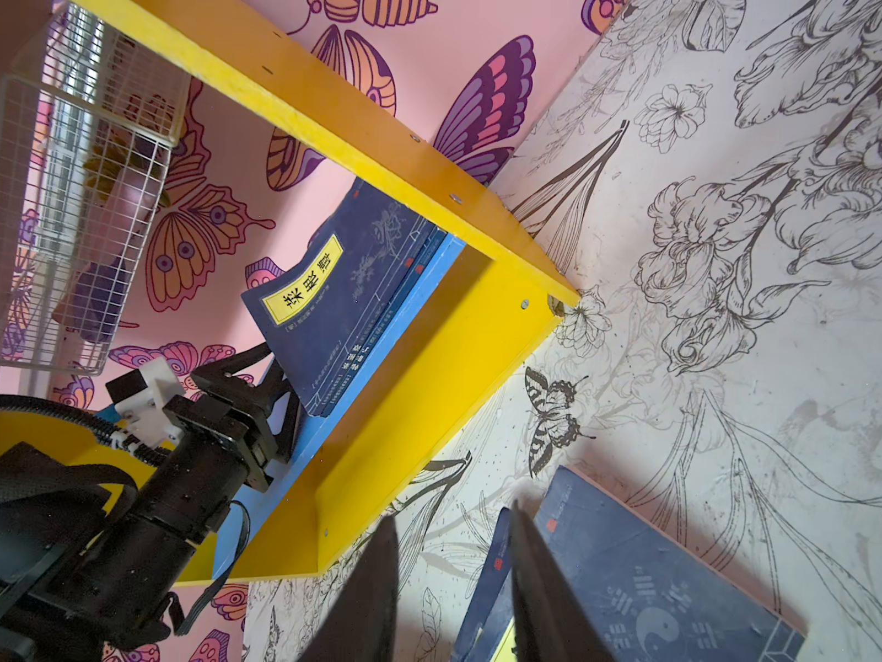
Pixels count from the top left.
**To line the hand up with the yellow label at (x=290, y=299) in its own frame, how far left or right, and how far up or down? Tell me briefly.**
It's 0.148 metres left and 0.053 metres down.

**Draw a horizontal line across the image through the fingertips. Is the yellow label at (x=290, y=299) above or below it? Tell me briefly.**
In the image, the yellow label at (x=290, y=299) is above the fingertips.

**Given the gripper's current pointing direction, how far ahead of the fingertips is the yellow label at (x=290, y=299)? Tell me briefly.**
Approximately 0.263 metres.

